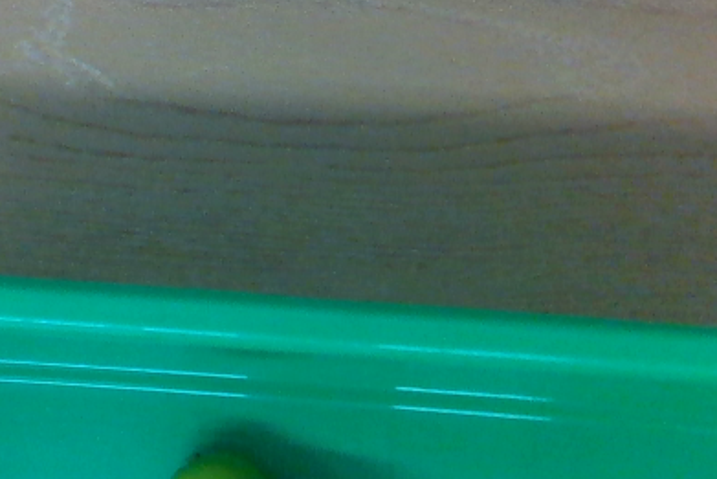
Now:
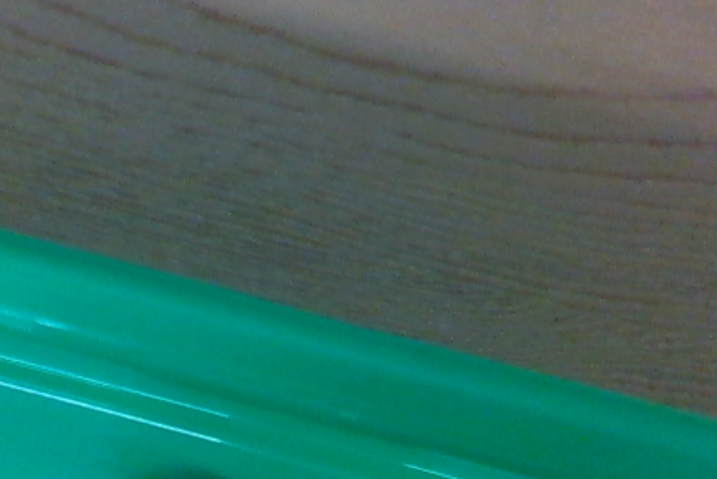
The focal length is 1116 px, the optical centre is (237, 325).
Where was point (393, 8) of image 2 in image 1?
[308, 82]
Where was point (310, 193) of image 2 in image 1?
[277, 217]
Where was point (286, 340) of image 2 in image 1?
[278, 322]
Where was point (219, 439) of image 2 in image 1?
[249, 395]
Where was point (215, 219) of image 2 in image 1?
[216, 247]
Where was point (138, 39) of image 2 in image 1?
[141, 136]
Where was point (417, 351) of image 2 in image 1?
[348, 314]
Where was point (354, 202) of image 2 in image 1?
[308, 218]
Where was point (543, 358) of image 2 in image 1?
[454, 298]
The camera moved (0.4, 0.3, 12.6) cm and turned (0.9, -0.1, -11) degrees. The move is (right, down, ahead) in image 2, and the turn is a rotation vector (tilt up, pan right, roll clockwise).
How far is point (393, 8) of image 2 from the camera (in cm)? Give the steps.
Same point in image 1: (308, 82)
Lens distortion: small
Corrected for the turn = (308, 82) rotated by (-0.9, 0.1, 11) degrees = (353, 118)
Disparity in y = 118 − 8 = 110 px
Pixels from centre = 118 − 325 = -207 px
Depth = (focal length × move down − pixels from centre × move ahead) ÷ disparity = (1116 × 0.3 − (-207) × 12.6) ÷ 110 = (334.8 − (-2608.2)) ÷ 110 = 2943 ÷ 110 = 26.8 cm
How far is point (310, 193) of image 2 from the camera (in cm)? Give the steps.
Same point in image 1: (277, 217)
Lens distortion: small
Corrected for the turn = (277, 217) rotated by (-0.9, 0.1, 11) degrees = (297, 244)
Disparity in y = 244 − 193 = 51 px
Pixels from centre = 244 − 325 = -81 px
Depth = (focal length × move down − pixels from centre × move ahead) ÷ disparity = (1116 × 0.3 − (-81) × 12.6) ÷ 51 = (334.8 − (-1020.6)) ÷ 51 = 1355.4 ÷ 51 = 26.6 cm
